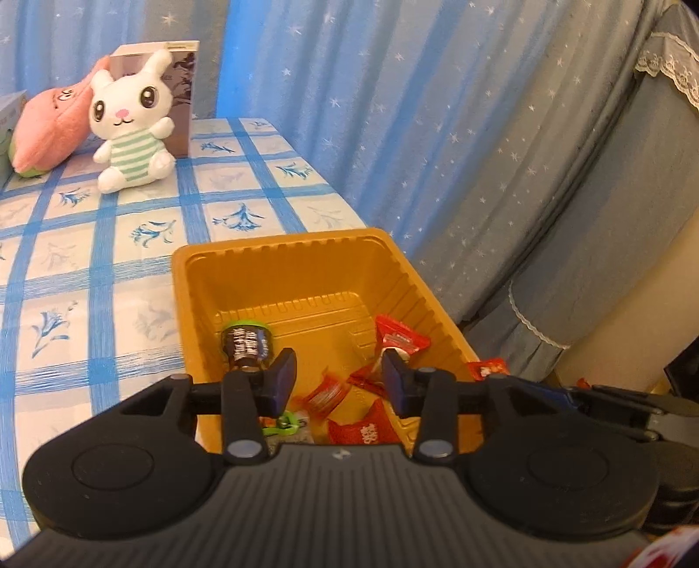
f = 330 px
Prompt: depth of the spot at pixel (263, 128)
1. 62.3 cm 2. 34.5 cm 3. 203.0 cm 4. 112.5 cm
Response: 1

Prompt: Estimate, in the real 3D scene, the distance from the spot at pixel (361, 131) to the spot at pixel (263, 128).
1. 24.0 cm 2. 16.9 cm
Response: 1

Prompt: Check whether the spot at pixel (508, 220) lies at a greater depth than the spot at pixel (361, 134).
1. No 2. Yes
Response: 2

